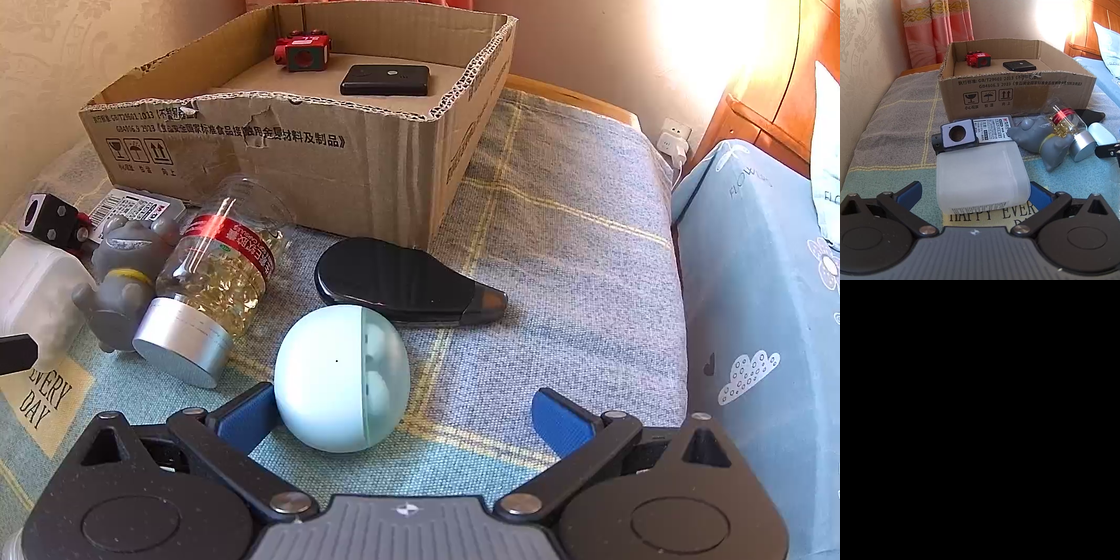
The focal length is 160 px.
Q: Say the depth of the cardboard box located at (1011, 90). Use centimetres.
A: Relative to the camera, the cardboard box located at (1011, 90) sits at a depth of 21.1cm.
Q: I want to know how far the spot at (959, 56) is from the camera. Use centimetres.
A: The camera's distance to the spot at (959, 56) comes out to 38.4cm.
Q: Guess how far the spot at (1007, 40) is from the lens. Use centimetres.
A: Along the camera's viewing axis, the spot at (1007, 40) is 36.5cm out.
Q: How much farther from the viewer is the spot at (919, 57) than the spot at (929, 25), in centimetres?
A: The camera's distance to the spot at (919, 57) is greater than its distance to the spot at (929, 25) by 8.4cm.
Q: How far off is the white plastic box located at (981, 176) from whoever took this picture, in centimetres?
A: The white plastic box located at (981, 176) appears at a camera distance of 14.1cm.
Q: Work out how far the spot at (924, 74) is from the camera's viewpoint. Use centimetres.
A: From where the picture was taken, the spot at (924, 74) is about 37.0cm away.
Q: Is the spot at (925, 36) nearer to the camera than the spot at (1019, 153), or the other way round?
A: Depth-wise, of the spot at (1019, 153) and the spot at (925, 36), the nearer is the spot at (1019, 153).
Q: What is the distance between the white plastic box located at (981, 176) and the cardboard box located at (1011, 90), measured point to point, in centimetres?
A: The white plastic box located at (981, 176) and the cardboard box located at (1011, 90) are 13.0cm apart.
